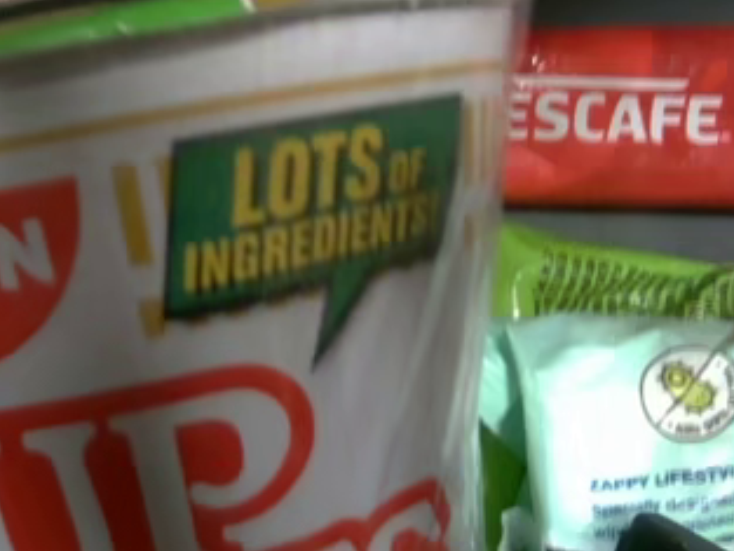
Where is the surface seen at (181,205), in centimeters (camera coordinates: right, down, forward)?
(-1.4, -0.5, 5.5)

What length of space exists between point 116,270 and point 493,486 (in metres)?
0.083

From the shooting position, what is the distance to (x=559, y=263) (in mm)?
134

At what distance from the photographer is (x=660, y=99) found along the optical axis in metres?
0.138

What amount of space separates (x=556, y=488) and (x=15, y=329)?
84mm

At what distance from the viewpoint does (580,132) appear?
13.7 cm

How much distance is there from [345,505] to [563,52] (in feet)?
0.319

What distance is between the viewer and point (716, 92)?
0.139 metres

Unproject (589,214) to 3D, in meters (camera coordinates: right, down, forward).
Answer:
(0.038, -0.011, 0.143)

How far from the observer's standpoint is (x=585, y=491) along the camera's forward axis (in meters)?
0.112

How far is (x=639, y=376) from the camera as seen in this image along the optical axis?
0.379ft

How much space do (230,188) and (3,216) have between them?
1.7 centimetres

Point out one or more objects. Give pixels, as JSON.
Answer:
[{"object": "darker green wrapper", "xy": [615, 289]}]

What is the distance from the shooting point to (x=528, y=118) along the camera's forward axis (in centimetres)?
13.6

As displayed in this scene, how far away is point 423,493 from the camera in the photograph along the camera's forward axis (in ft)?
0.235
